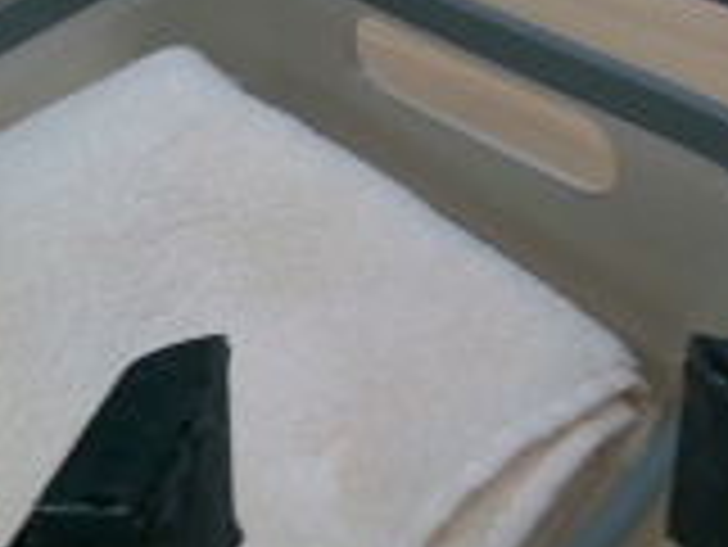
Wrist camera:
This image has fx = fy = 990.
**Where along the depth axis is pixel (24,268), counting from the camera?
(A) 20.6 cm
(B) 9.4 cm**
A

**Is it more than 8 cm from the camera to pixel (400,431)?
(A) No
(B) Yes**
B

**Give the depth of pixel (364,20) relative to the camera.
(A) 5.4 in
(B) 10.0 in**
B

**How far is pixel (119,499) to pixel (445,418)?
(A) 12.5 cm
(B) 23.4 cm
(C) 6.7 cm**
A

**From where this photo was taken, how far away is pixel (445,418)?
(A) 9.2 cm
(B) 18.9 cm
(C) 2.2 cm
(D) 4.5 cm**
B

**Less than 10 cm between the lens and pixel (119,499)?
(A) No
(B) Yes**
B

